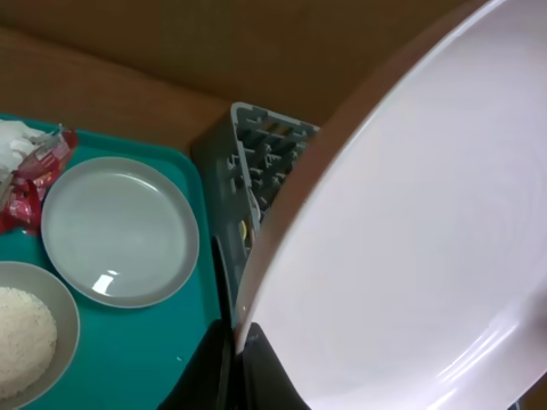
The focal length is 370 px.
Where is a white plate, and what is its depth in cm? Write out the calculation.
Pixel: (117, 220)
Opposite edges: (42, 232), (196, 232)
Apparent size = 196 - 42 = 154 px
Real size: about 18.3 cm
Depth = focal length * real size / apparent size = 370 * 18.3 / 154 = 44.0 cm
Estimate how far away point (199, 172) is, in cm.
54.2
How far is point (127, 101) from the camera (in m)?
0.540
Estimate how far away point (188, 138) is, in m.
0.579
